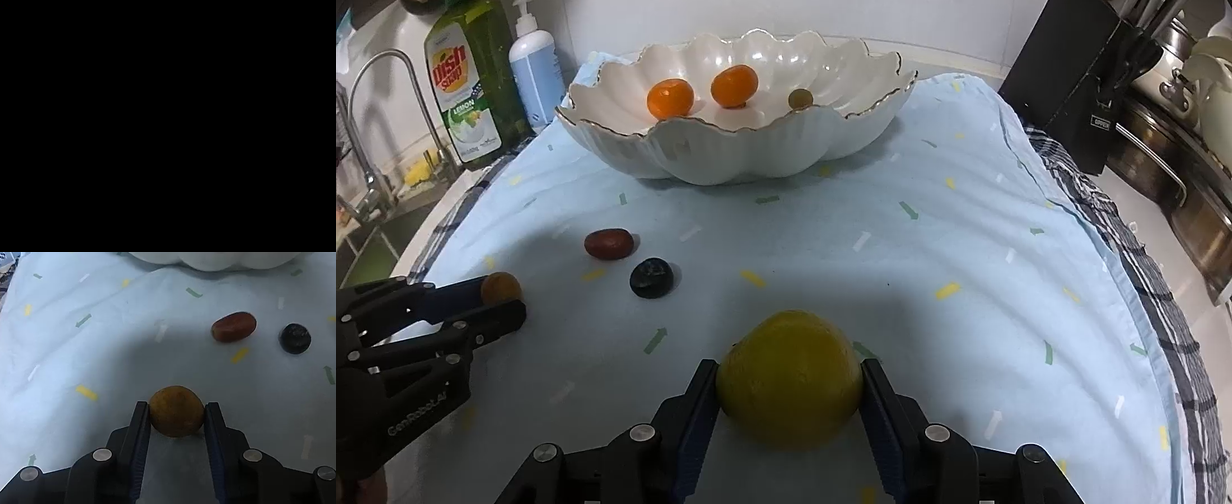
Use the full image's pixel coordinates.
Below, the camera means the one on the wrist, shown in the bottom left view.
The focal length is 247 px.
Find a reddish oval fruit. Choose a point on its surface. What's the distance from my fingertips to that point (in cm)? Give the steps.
Where the fingertips would meet: pixel (176, 410), depth ~ 13.1 cm
Reddish oval fruit: pixel (234, 326), depth ~ 15.8 cm
Forward = object depth - fingertip depth = 15.8 - 13.1 = 2.7 cm
Right of the fingertips ~ 3.8 cm
Down from the fingertips ~ -4.8 cm
Total distance = sqrt(forward**2 + right**2 + down**2) = sqrt(2.7**2 + 3.8**2 + (-4.8)**2) = 6.7 cm
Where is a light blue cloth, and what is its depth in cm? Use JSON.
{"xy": [99, 355], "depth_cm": 16.0}
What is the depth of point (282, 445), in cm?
11.7
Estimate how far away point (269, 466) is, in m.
0.07
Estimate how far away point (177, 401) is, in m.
0.11
